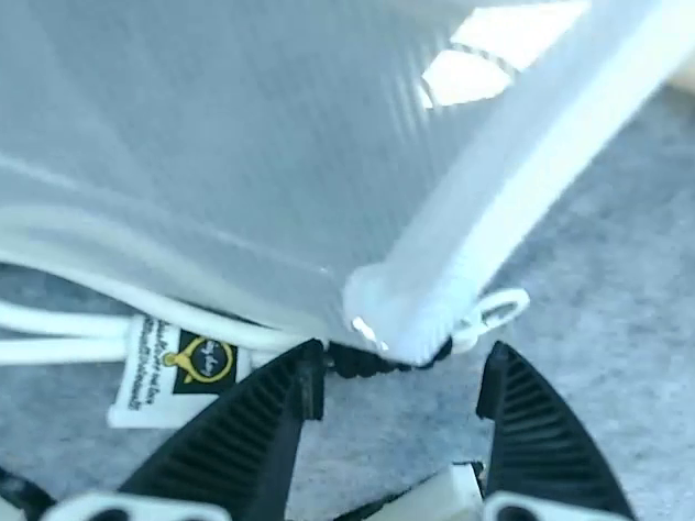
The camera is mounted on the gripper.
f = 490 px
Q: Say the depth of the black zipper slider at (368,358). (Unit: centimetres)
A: Approx. 14 centimetres
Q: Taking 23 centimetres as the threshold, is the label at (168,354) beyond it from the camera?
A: Nope
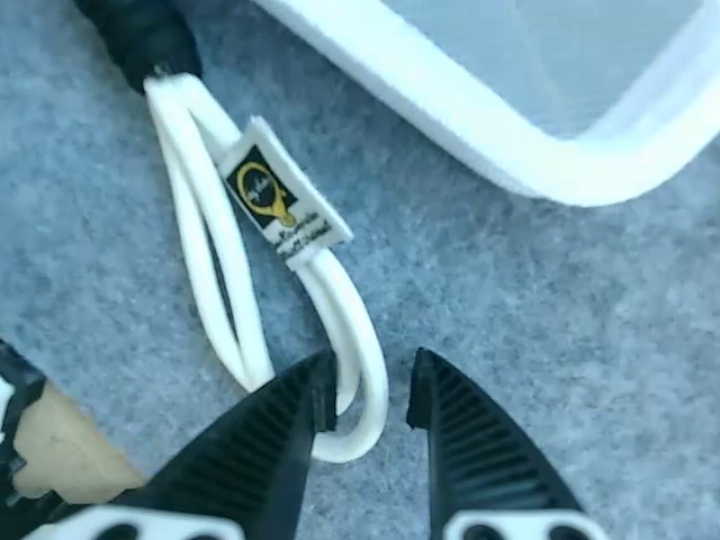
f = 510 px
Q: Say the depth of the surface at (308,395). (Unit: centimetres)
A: Approx. 11 centimetres
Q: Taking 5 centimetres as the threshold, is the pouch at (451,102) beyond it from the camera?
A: Yep
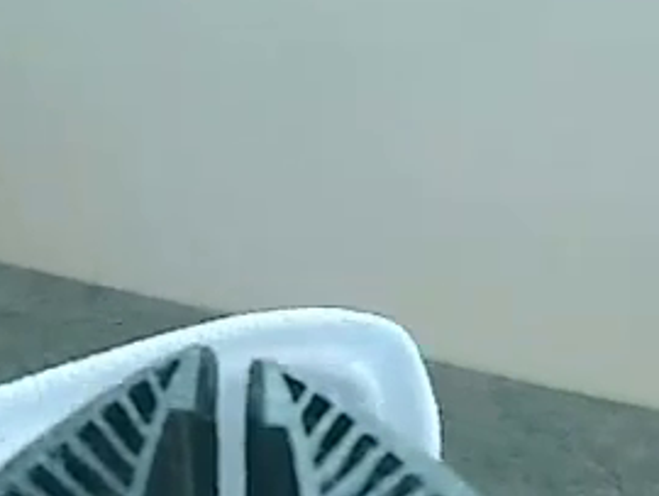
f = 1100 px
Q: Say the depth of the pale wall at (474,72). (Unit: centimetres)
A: Approx. 47 centimetres
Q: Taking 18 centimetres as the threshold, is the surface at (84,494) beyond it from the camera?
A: Nope
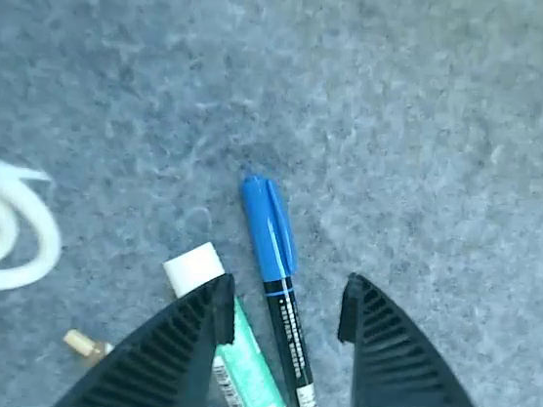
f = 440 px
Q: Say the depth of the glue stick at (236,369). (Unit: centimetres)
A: Approx. 16 centimetres
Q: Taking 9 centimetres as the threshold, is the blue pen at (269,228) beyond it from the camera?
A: Yep
